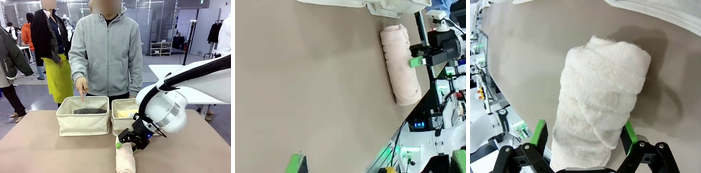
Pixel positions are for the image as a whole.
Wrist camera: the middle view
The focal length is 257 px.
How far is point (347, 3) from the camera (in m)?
0.511
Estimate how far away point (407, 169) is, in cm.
104.9
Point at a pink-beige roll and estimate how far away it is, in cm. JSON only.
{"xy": [401, 74], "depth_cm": 66.5}
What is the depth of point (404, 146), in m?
1.067
